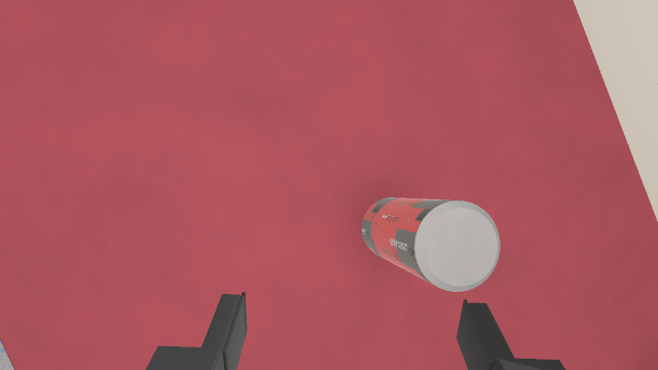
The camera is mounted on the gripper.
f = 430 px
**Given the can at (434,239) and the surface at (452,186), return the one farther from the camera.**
the surface at (452,186)

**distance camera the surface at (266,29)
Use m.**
approx. 0.362 m

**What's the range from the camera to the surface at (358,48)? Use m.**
approx. 0.375 m

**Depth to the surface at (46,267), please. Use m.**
approx. 0.331 m

